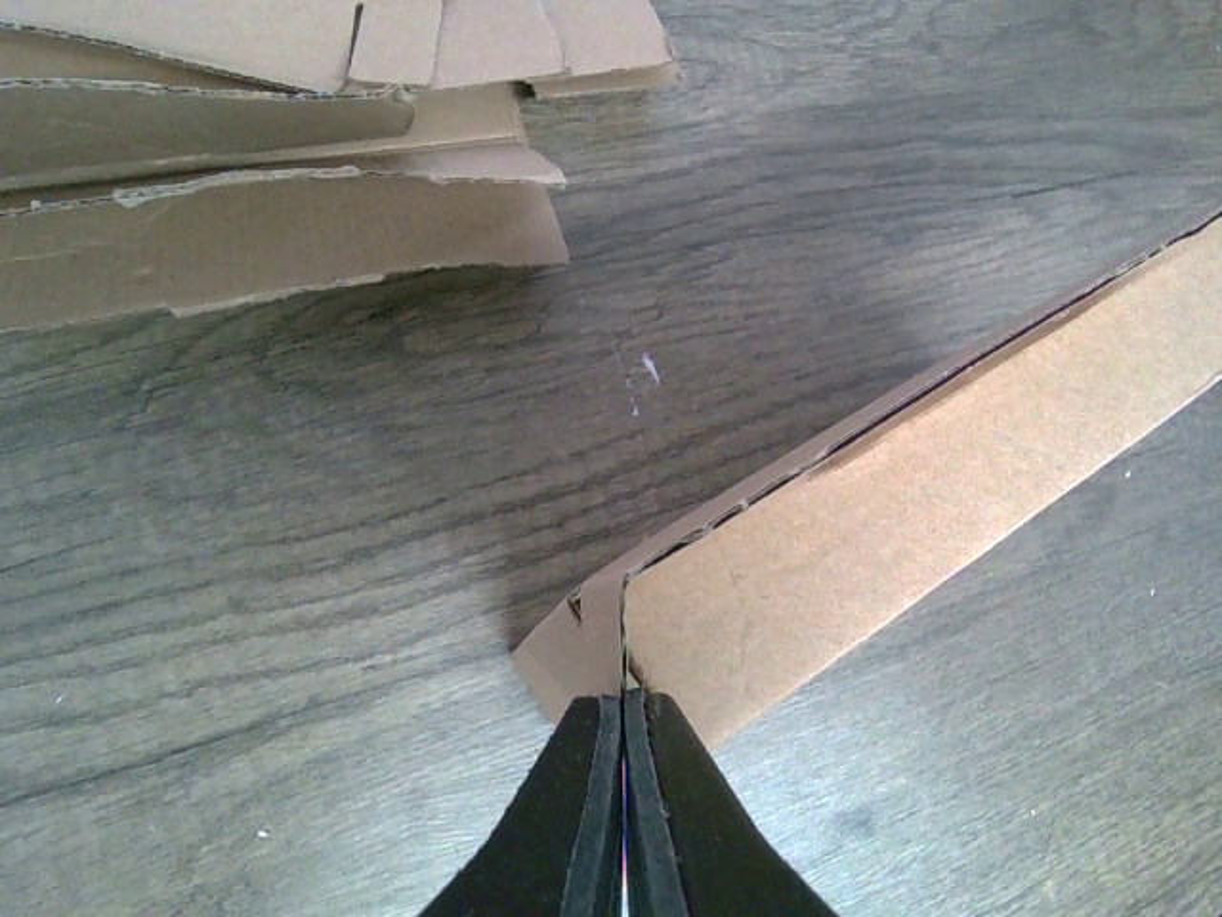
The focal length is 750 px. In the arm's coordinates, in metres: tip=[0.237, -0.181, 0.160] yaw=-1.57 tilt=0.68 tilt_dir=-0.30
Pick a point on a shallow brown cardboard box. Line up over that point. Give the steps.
Shallow brown cardboard box: at (770, 581)
Spot straight below the gripper: (513, 671)
Offset right in the image ~ 0.028 m
Offset up in the image ~ 0.021 m
Image right, in the arm's axes = (cos(yaw), sin(yaw)) = (cos(-1.57), sin(-1.57)) = (0.001, -1.000)
Image up, in the arm's axes = (-sin(yaw), cos(yaw)) = (1.000, 0.001)
Move = offset right * image right + offset up * image up = 0.028 * (0.001, -1.000) + 0.021 * (1.000, 0.001) = (0.021, -0.028) m
Goal = tip + move = (0.237, -0.181) + (0.021, -0.028) = (0.258, -0.209) m
Distance to move = sqrt(0.021**2 + (-0.028)**2) = 0.035 m
Lined up before moving (within 0.02 m)? 0.035 >= 0.02, so no
